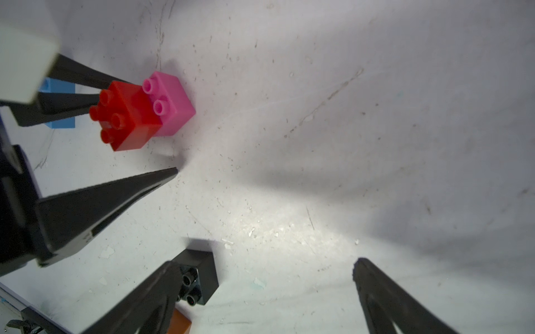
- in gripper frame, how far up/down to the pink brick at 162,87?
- 7.4 centimetres up.
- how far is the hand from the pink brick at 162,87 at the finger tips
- About 12.5 centimetres.
